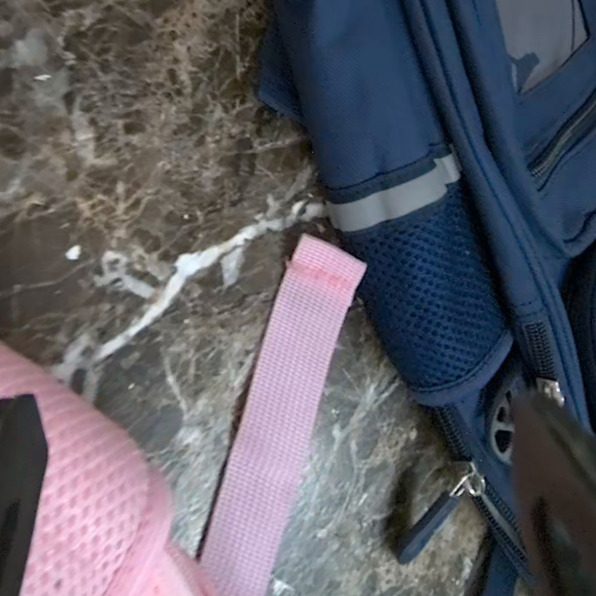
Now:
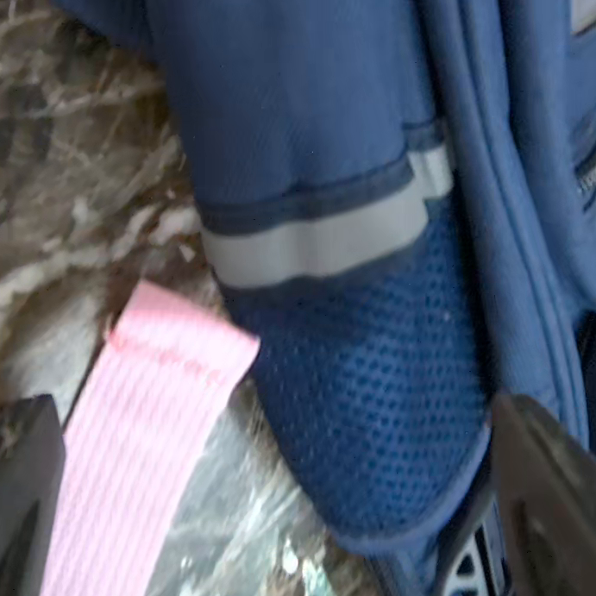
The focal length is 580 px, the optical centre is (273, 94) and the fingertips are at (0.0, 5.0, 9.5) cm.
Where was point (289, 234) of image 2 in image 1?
[376, 198]
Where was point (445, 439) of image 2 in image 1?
[478, 328]
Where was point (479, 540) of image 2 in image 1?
[509, 401]
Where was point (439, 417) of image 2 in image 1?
[473, 314]
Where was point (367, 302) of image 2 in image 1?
[419, 235]
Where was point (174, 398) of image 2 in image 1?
[324, 297]
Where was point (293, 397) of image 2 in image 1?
[386, 294]
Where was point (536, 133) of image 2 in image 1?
[500, 145]
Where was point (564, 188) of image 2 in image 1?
[523, 177]
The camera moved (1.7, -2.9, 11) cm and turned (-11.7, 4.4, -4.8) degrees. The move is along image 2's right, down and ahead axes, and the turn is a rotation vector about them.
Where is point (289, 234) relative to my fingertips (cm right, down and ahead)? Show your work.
In image 1: (376, 198)
Lens distortion: small
Corrected for the turn = (376, 198) rotated by (11.7, -4.4, 4.8) degrees = (325, 84)
Parallax in y = 84 - 234 = -150 px
Pixels from centre = 84 - 94 = -10 px
Depth = (focal length * move down - pixels from centre * move ahead) / parallax = (580 * (-2.9) - (-10) * 11) / (-150) = (-1682 - (-110)) / (-150) = -1572 / (-150) = 10.5 cm
Right of the camera = (x - centre x) * depth / focal length = (289 - 273) * 10.5 / 580 = 0.3 cm
Down from the camera = (y - centre y) * depth / focal length = (234 - 94) * 10.5 / 580 = 2.5 cm
From the fingertips = (right, down, depth) - fingertips = (0.3, 2.5, 10.5) - (0.0, 5.0, 9.5) = (0.3, -2.5, 1.0) cm
If I closed now, would that point be between the fingertips? no
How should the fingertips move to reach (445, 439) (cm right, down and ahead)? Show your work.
In image 1: (478, 328)
Lens distortion: small
Corrected for the turn = (478, 328) rotated by (11.7, -4.4, 4.8) degrees = (405, 209)
Parallax in y = 209 - 439 = -230 px
Pixels from centre = 209 - 94 = 115 px
Depth = (focal length * move down - pixels from centre * move ahead) / parallax = (580 * (-2.9) - 115 * 11) / (-230) = (-1682 - 1265) / (-230) = -2947 / (-230) = 12.8 cm
Right of the camera: about 3.8 cm
Down from the camera: about 7.1 cm
From the fingertips = (right, down, depth) - fingertips = (3.8, 7.1, 12.8) - (0.0, 5.0, 9.5) = (3.8, 2.1, 3.3) cm
If I closed now, would that point be between the fingertips? no
